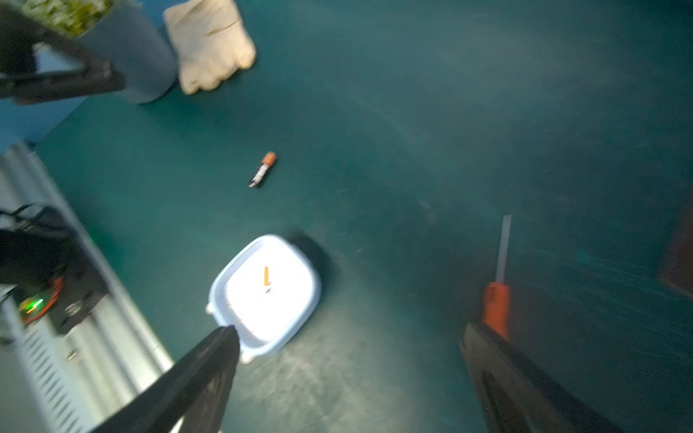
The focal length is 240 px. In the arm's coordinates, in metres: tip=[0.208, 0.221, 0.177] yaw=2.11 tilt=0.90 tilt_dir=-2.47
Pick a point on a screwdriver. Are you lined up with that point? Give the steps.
Screwdriver: at (496, 295)
Spot straight below the gripper: (380, 330)
Offset right in the image: about 0.108 m
Offset up in the image: about 0.029 m
Image right, in the arm's axes = (cos(yaw), sin(yaw)) = (cos(2.11), sin(2.11)) = (-0.513, 0.858)
Image up, in the arm's axes = (-sin(yaw), cos(yaw)) = (-0.858, -0.513)
Move = offset right * image right + offset up * image up = 0.108 * (-0.513, 0.858) + 0.029 * (-0.858, -0.513) = (-0.080, 0.078) m
Goal = tip + move = (0.208, 0.221) + (-0.080, 0.078) = (0.128, 0.299) m
Length of the move = sqrt((-0.080)^2 + 0.078^2) = 0.112 m
Lined up (within 0.02 m)? 0.112 >= 0.02, so no
